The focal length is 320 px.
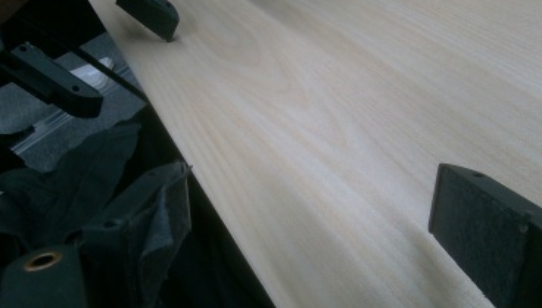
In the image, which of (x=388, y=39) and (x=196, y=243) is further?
(x=196, y=243)

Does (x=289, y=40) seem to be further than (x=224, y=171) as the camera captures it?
Yes

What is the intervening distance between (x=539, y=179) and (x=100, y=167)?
0.957 feet

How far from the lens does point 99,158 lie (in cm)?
28.2

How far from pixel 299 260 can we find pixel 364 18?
0.138 metres

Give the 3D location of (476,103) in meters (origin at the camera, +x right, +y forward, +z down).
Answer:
(0.089, 0.135, -0.022)

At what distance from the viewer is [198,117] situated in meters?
0.177

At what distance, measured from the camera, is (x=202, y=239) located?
22.6 centimetres

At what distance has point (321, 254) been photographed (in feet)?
0.398

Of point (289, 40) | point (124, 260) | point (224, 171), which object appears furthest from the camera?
point (289, 40)

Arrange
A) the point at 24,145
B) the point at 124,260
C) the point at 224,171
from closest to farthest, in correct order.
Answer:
the point at 124,260 < the point at 224,171 < the point at 24,145

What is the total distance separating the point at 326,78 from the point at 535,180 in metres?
0.098

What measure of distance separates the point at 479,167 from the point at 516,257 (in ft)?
0.221

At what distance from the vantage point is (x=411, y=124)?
13.9 centimetres

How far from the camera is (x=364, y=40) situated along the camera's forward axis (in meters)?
0.172

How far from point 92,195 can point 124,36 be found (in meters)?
0.127

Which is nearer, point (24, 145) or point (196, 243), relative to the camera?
point (196, 243)

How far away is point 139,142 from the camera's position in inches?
11.09

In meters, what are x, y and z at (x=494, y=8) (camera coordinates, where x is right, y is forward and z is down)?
(0.114, 0.160, -0.074)

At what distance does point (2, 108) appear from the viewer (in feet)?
4.630

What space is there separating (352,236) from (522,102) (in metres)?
0.091

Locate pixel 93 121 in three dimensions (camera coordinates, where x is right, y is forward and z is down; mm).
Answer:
(-658, 1198, -120)

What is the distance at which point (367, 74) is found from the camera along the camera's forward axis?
0.160 metres
